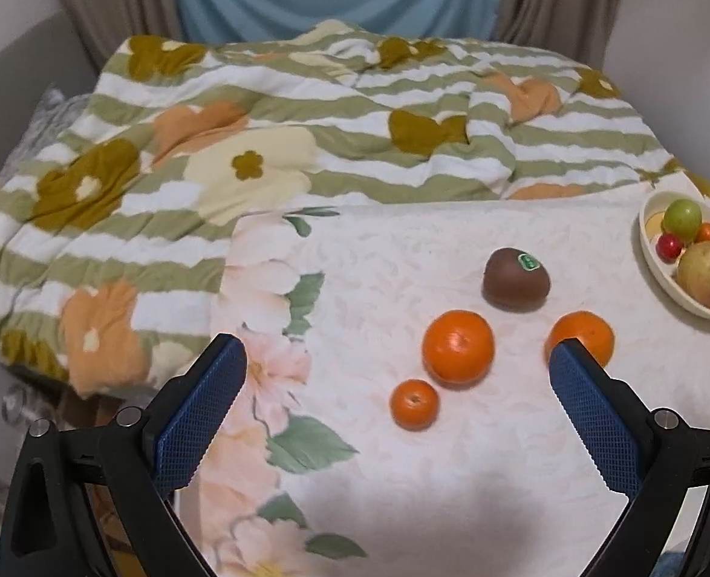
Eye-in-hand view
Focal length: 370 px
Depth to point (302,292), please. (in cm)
The camera is 34.7 cm from point (302,292).
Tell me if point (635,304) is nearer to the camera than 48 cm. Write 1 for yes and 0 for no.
1
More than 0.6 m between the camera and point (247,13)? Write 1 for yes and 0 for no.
1
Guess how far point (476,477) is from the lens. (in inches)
9.8 in, roughly.
